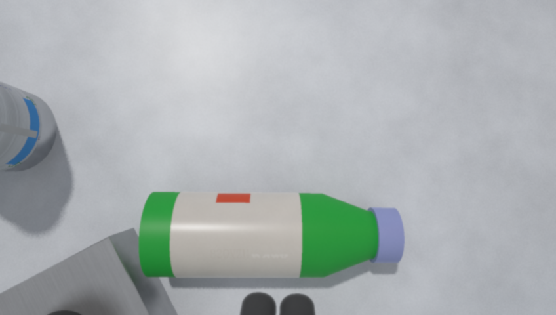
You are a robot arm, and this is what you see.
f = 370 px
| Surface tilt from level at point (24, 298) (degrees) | 0 |
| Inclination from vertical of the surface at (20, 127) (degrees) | 0 |
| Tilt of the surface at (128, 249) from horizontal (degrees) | 90 |
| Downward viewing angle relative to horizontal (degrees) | 86 |
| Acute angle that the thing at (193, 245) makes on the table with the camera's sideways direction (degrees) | 1 |
